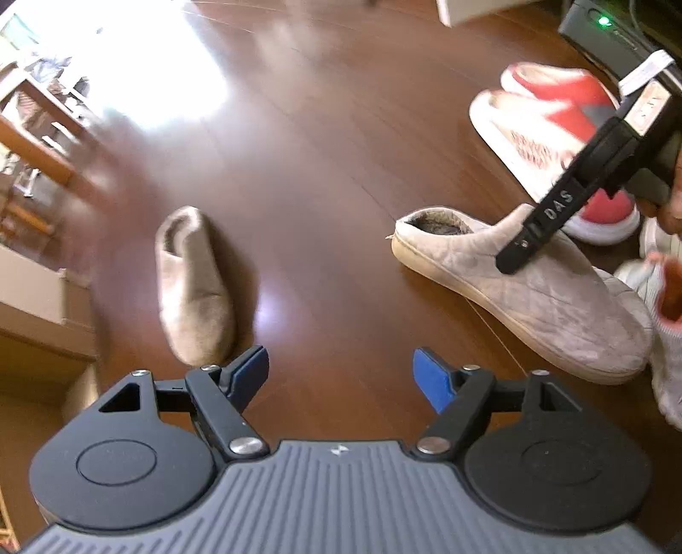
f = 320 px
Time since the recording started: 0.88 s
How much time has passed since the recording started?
0.88 s
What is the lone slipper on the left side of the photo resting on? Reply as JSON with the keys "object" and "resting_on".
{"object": "slipper", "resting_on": "floor"}
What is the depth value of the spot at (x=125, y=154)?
26.7 inches
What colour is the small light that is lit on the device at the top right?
Green
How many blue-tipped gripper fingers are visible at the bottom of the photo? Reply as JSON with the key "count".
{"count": 2}
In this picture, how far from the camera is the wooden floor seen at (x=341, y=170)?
15.8 inches
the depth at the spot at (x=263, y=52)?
24.5 inches
